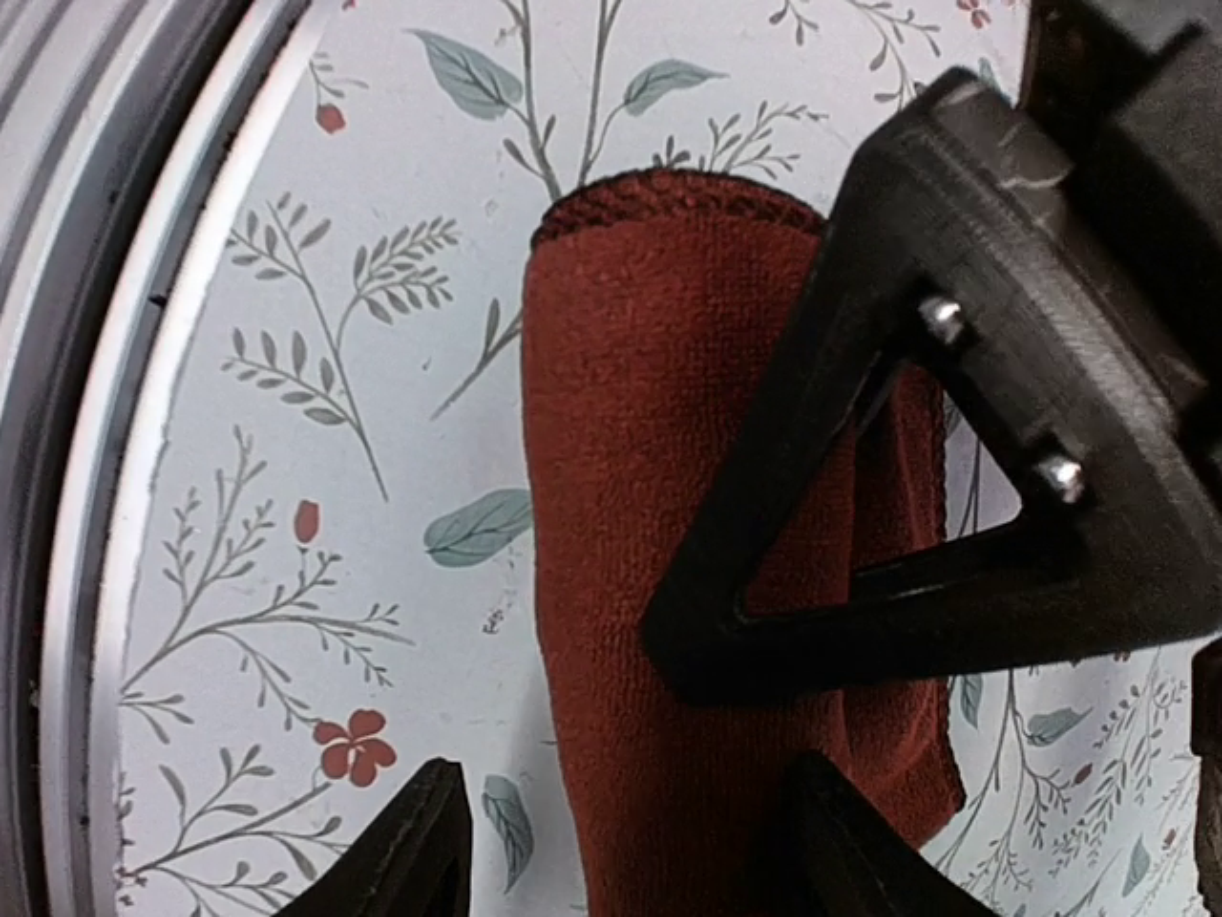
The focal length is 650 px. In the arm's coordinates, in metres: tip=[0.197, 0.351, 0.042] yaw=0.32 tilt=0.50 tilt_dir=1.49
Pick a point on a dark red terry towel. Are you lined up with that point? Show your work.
Dark red terry towel: at (663, 276)
Where the gripper would land: (622, 786)
Gap right in the picture ~ 0.007 m
Gap up in the picture ~ 0.077 m
Picture right, in the arm's axes = (cos(yaw), sin(yaw)) = (cos(0.32), sin(0.32)) = (0.949, 0.315)
Picture up, in the arm's axes = (-sin(yaw), cos(yaw)) = (-0.315, 0.949)
Move = gap right * picture right + gap up * picture up = 0.007 * (0.949, 0.315) + 0.077 * (-0.315, 0.949) = (-0.018, 0.075) m
New position = tip + move = (0.197, 0.351) + (-0.018, 0.075) = (0.179, 0.426) m
Distance to move = sqrt((-0.018)**2 + 0.075**2) = 0.077 m
Lined up (within 0.02 m)? 0.077 >= 0.02, so no
